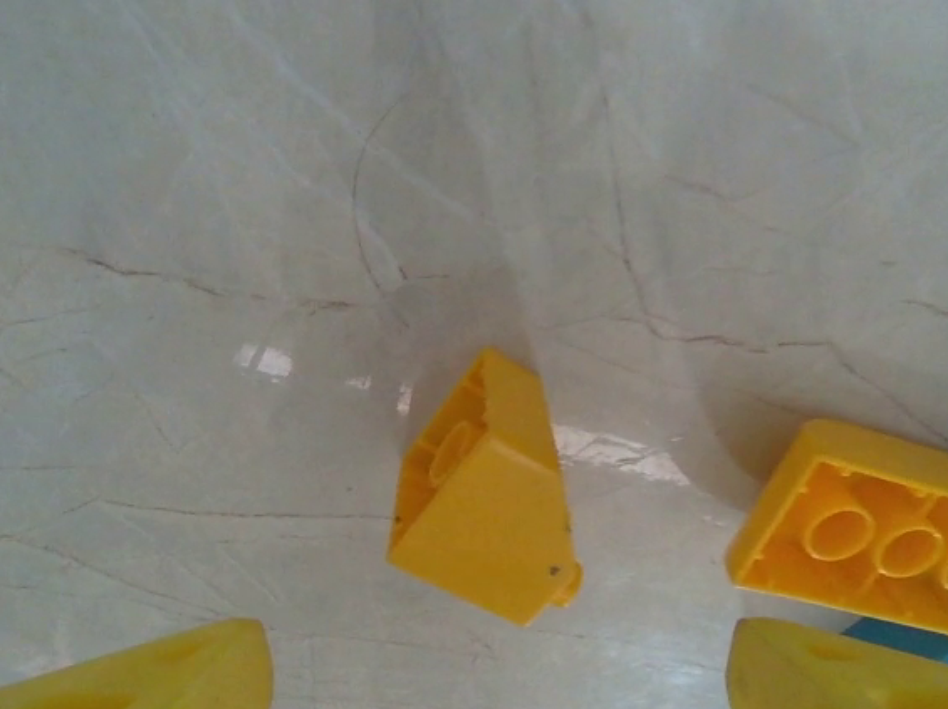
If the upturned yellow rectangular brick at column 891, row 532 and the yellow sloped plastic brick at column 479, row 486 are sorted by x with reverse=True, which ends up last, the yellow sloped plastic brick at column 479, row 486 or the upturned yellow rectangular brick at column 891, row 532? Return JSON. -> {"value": "the yellow sloped plastic brick"}
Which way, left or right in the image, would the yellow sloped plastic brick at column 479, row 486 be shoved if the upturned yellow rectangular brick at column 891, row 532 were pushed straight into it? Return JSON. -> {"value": "left"}
